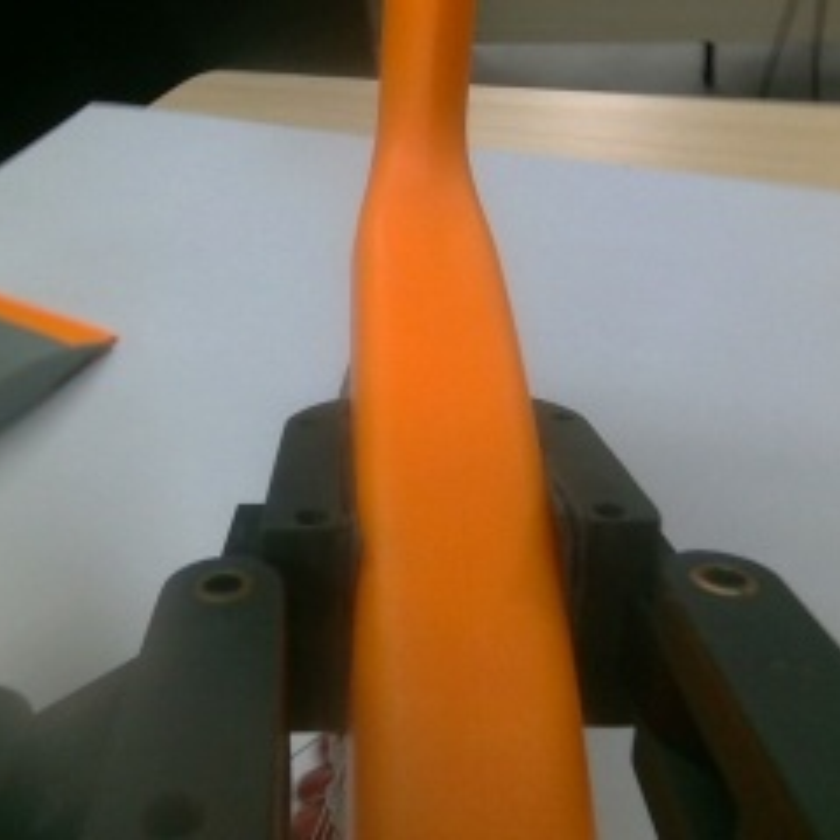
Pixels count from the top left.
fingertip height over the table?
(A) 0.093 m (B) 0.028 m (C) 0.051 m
A

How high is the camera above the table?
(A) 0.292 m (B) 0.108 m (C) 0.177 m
C

